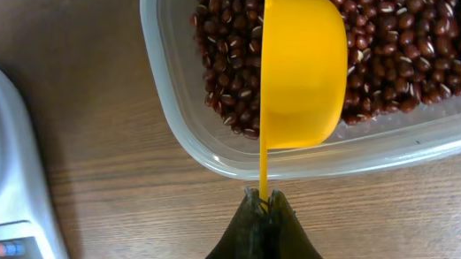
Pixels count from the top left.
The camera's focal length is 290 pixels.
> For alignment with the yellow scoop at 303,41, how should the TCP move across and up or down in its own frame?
0.012 m right; 0.048 m up.
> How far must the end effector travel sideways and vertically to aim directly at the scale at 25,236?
0.211 m left; 0.139 m down.
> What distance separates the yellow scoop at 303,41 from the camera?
0.102 m.
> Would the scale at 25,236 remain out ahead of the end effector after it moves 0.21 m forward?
No.
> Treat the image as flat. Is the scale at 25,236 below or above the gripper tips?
Below.
